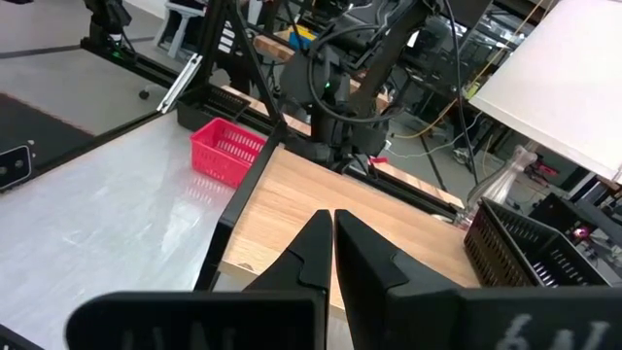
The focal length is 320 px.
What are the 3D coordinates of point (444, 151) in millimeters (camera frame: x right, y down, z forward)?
(1567, -317, 3874)

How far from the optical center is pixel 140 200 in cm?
42.7

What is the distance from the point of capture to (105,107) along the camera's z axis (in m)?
2.183

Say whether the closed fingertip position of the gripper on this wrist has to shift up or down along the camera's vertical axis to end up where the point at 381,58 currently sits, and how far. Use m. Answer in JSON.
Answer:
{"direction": "up", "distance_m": 0.187}

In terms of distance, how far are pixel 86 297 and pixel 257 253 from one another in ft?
0.641

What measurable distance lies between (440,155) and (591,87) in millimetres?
3590

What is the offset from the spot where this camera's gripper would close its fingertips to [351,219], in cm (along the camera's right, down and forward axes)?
(0.1, -0.6, -1.1)

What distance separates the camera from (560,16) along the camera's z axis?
0.424m

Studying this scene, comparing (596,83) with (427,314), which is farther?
(596,83)

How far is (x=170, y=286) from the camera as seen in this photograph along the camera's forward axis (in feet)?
1.138

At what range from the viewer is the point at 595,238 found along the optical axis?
8.527 ft

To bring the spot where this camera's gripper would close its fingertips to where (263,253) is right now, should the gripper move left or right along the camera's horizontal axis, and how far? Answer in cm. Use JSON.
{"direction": "left", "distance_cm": 4.8}

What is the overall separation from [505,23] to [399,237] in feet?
13.648

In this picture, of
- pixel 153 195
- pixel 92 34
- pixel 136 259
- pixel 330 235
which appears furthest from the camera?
pixel 92 34

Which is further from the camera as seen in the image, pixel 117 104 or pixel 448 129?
pixel 448 129

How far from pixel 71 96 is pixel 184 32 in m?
0.875

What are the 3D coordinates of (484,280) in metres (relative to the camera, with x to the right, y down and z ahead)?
(0.167, 0.101, 0.315)

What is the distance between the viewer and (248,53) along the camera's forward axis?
70.2cm

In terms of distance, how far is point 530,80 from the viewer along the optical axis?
17.77 inches

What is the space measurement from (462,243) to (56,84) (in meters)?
2.740

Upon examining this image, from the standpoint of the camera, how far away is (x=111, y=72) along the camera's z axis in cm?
261.2

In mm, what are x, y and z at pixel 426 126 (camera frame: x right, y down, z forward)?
(1292, -585, 3725)

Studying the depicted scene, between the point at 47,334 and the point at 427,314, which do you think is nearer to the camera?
the point at 427,314

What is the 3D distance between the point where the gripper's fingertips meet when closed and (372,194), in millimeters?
281

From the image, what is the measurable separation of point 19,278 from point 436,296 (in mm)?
387

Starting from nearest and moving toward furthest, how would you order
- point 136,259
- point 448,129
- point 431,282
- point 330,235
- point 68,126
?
point 431,282 < point 330,235 < point 136,259 < point 68,126 < point 448,129

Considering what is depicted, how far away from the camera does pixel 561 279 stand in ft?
1.137
